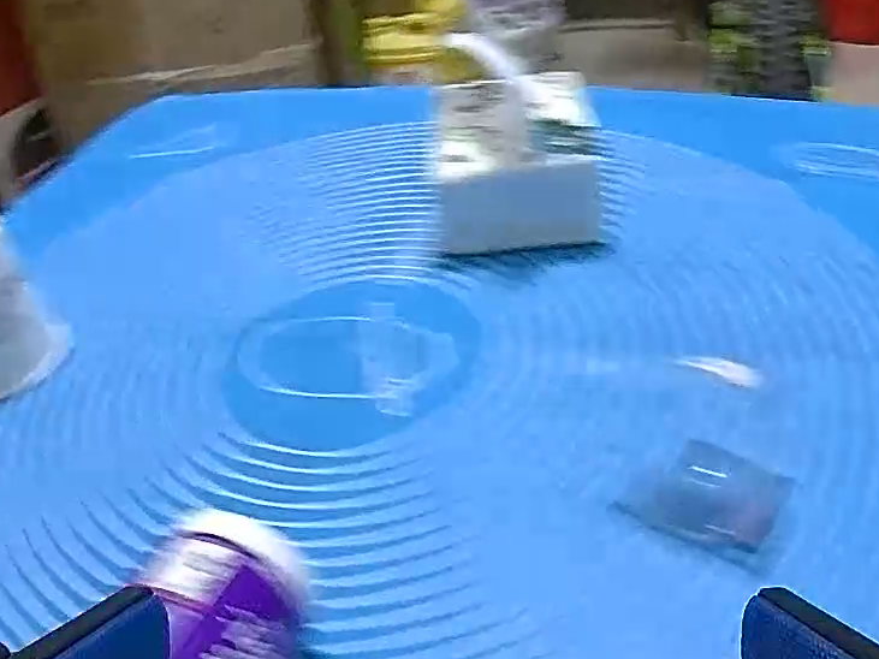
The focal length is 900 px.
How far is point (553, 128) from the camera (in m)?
0.473
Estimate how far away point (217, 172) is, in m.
0.605
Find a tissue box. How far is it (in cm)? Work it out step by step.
Position in the image: (515, 186)
Opposite edges: (433, 171), (599, 155)
Size in the image = sqrt((599 - 433)**2 + (171 - 155)**2) = 167 px
Physical size ~ 8.6 cm
Distance = focal length * physical size / size in the image = 900 * 8.6 / 167 = 46.3 cm
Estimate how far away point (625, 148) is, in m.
0.562
